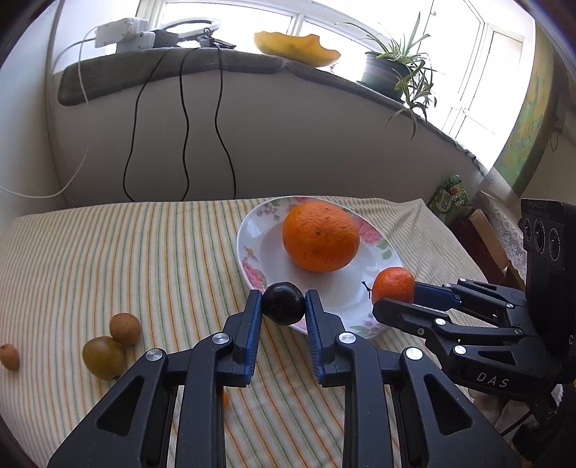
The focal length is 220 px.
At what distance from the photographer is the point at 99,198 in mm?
326

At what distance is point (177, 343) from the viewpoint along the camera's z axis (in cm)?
14.0

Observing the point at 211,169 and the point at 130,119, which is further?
the point at 211,169

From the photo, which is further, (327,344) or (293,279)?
(293,279)

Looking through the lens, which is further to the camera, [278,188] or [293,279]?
[278,188]

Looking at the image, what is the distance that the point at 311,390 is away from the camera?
0.455ft

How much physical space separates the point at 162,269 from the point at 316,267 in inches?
5.51

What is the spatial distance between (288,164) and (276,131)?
85 mm

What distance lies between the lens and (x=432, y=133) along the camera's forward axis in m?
0.493

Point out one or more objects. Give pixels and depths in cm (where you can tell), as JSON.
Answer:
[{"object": "potted plant", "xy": [392, 68]}, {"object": "dark plum", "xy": [283, 303], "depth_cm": 10.8}, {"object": "large orange", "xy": [320, 236], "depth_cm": 18.1}, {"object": "striped cloth", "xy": [126, 252], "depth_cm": 17.7}, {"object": "brown fruit", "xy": [125, 328], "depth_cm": 11.7}, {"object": "green fruit", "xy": [103, 357]}]

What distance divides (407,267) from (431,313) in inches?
7.23

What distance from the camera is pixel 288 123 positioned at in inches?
15.12

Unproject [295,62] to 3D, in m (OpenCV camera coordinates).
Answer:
(0.020, -0.312, 0.297)

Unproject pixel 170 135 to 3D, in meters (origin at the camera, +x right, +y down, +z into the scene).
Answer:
(-0.191, -0.175, 0.308)

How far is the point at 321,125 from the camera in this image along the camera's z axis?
40.6 centimetres

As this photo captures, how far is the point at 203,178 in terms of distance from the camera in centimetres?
40.2

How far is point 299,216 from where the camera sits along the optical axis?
0.635ft

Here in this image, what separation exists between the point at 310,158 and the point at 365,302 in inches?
13.98
